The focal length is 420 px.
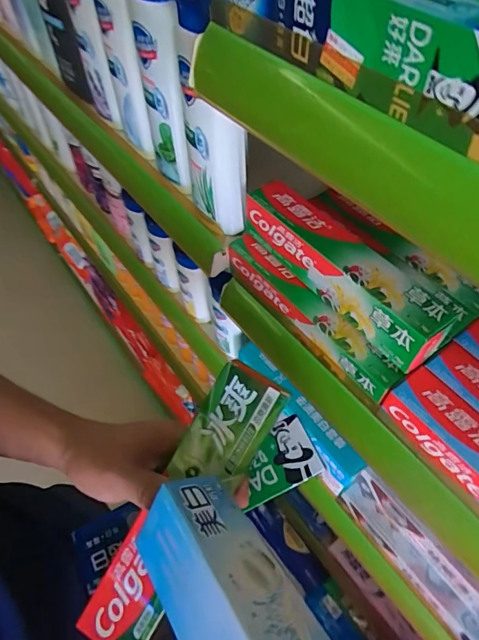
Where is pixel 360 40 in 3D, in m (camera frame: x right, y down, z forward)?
(0.052, -0.120, 0.182)

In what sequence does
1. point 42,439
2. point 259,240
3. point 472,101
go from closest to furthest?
point 472,101, point 42,439, point 259,240

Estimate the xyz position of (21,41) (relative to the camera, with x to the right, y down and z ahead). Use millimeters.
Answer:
(-385, -493, 749)

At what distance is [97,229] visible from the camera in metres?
0.921

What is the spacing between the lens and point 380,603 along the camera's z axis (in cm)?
71.8

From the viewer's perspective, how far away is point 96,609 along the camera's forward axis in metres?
0.281

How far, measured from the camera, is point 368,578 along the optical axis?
28.83 inches

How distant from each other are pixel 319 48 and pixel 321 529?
0.790 m

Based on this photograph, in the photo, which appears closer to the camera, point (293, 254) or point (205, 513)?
point (205, 513)

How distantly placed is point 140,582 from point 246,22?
34.7 centimetres

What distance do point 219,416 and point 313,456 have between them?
0.090 m

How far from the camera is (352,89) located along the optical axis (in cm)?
19.8

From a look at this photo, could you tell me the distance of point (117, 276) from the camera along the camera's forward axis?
120.4 cm

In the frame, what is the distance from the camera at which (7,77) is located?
1.122 m

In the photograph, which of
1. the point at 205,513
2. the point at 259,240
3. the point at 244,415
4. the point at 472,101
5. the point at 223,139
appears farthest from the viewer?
the point at 259,240

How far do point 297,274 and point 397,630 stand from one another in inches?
26.66

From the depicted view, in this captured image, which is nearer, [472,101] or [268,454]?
[472,101]

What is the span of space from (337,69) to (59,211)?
1.500 meters

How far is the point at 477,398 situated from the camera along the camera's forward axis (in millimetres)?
323

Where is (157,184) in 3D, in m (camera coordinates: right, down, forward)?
(-0.099, -0.161, 0.506)

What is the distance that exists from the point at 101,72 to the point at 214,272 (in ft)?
0.959

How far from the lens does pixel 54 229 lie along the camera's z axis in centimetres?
177.0
